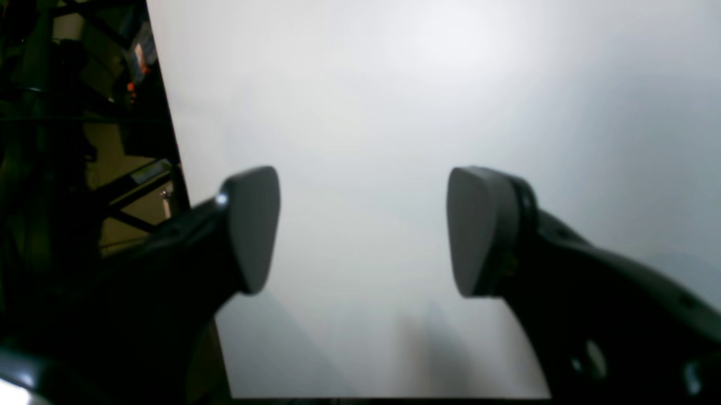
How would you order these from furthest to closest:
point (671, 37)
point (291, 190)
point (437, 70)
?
point (291, 190) > point (437, 70) > point (671, 37)

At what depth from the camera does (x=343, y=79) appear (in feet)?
0.816

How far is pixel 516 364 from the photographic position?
17.9 centimetres

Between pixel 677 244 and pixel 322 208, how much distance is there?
220 mm

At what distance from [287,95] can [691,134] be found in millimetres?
275

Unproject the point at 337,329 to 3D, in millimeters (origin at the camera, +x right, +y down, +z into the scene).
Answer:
(-25, 104, 255)

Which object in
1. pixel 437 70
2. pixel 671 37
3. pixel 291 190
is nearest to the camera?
pixel 671 37

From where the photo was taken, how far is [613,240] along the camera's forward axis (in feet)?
0.509

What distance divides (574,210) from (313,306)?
0.686ft

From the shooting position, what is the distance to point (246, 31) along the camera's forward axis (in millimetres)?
318

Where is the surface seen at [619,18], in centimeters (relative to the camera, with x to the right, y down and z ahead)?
(12.9, -9.6, 15.3)

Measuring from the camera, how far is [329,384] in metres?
0.262

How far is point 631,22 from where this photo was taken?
15.1 cm

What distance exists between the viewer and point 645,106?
0.148m

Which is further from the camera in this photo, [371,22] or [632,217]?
[371,22]

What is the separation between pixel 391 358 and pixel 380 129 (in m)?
0.171

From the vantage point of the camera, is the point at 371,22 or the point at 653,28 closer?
the point at 653,28

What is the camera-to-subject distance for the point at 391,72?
0.741ft

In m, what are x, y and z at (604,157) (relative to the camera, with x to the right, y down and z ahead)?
(0.123, -0.025, 0.157)

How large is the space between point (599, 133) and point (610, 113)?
10mm

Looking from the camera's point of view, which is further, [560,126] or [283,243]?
[283,243]

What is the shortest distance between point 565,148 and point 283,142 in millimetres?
224

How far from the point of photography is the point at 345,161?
0.248 metres
